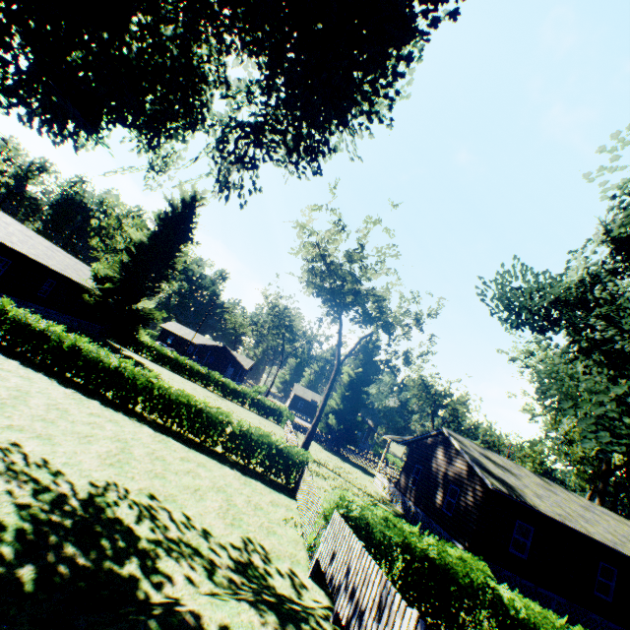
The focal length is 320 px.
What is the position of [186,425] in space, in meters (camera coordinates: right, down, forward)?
(-6.67, 5.75, 16.36)

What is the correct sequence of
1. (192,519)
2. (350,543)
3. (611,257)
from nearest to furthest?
(350,543), (192,519), (611,257)

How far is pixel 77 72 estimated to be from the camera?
35.2 feet

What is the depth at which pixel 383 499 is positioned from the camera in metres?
24.8

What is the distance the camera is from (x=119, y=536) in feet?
21.6

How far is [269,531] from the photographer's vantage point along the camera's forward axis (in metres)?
10.1

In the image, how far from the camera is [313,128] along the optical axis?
11.5 metres

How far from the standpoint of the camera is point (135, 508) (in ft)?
25.7

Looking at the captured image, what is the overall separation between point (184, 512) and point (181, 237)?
3327 cm

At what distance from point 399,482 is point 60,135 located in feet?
96.0

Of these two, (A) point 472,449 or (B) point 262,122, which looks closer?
(B) point 262,122

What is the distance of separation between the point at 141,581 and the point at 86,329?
124 feet

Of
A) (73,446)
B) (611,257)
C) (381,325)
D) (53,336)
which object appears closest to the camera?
(73,446)

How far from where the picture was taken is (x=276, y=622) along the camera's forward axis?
5.80 m

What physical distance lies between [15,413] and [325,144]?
12066 millimetres

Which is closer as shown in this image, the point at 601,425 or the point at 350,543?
the point at 350,543

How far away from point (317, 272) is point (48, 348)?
74.7 feet

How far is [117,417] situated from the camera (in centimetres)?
1351

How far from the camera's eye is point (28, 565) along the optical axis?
4977 millimetres

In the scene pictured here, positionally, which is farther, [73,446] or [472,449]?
[472,449]

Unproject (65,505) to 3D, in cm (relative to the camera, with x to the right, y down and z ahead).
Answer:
(-532, 406, 671)

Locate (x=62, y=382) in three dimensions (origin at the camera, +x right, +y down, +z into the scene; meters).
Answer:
(-11.64, 3.11, 14.52)

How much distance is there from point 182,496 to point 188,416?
637 centimetres
